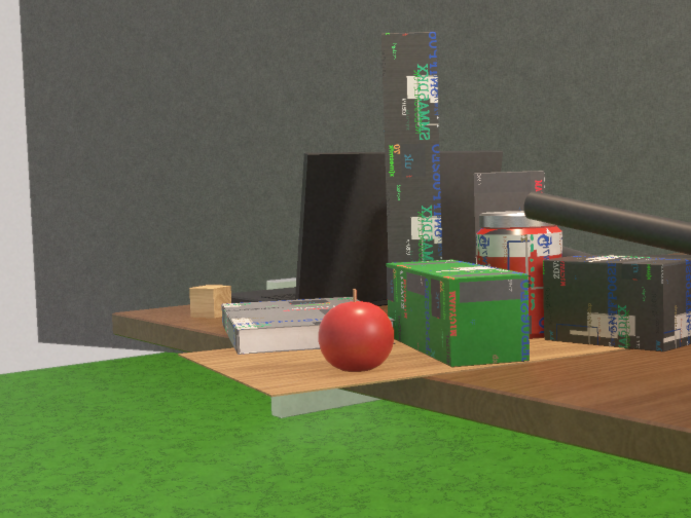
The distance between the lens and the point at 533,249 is 39.0 in.
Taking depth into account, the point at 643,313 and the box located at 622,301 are 0.9 in apart.
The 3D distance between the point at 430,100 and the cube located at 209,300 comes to 15.3 in.
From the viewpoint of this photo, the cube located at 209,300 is 49.7 in away.
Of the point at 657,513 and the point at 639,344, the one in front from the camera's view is the point at 639,344.
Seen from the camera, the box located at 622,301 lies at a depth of 36.5 in.
